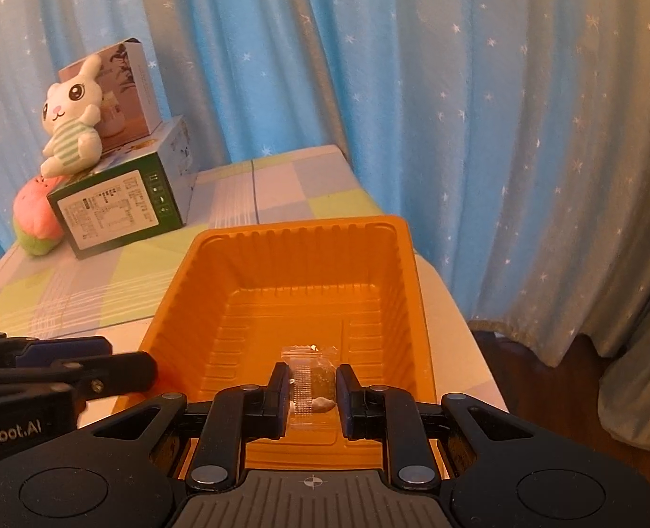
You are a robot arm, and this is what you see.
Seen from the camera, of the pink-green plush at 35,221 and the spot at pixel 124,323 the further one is the pink-green plush at 35,221.
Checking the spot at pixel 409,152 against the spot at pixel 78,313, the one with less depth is the spot at pixel 78,313.
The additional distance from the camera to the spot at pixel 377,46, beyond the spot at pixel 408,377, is 403 mm.
